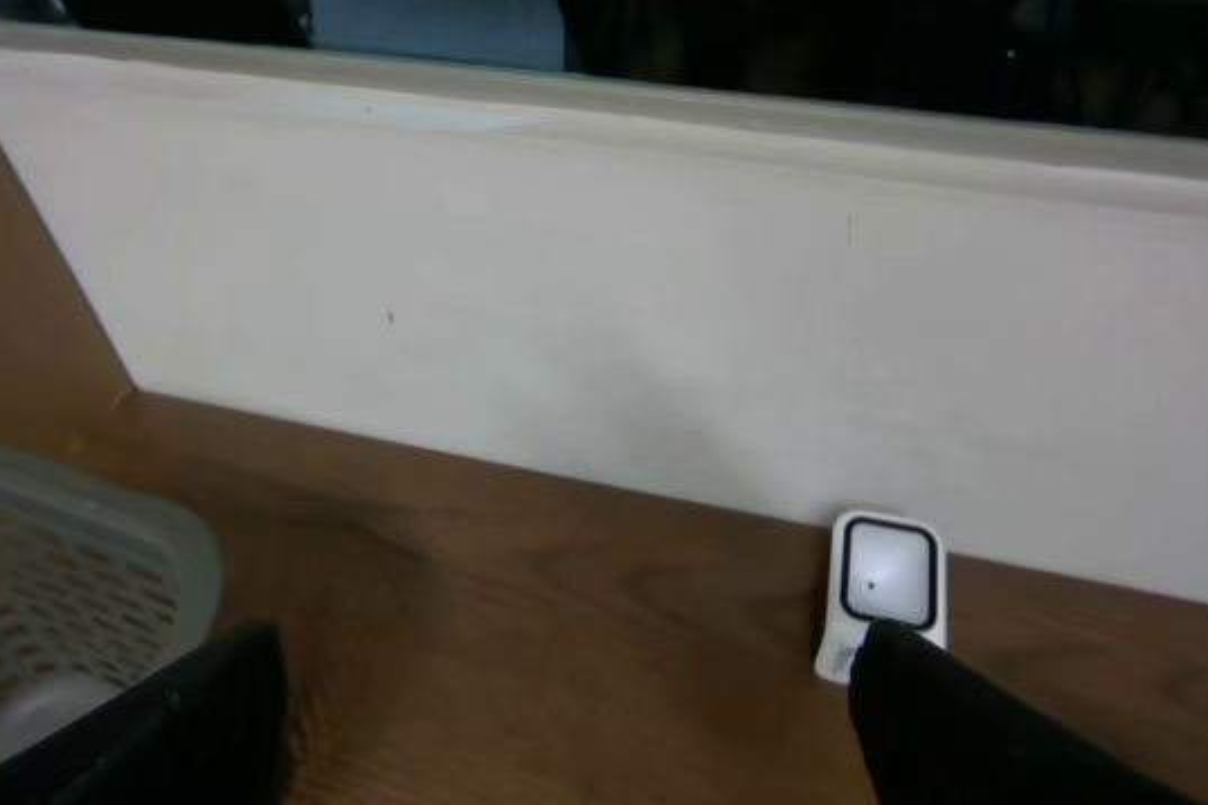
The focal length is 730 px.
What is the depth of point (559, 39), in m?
0.518
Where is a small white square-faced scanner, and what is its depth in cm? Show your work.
Pixel: (889, 558)
Edge pixels: (828, 593), (944, 609)
Apparent size = √((944 - 828)² + (609 - 593)²) = 117 px
Physical size ≈ 8.6 cm
Distance = focal length · physical size / apparent size = 730 · 8.6 / 117 = 53.7 cm
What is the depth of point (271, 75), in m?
0.536
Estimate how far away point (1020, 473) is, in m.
0.601
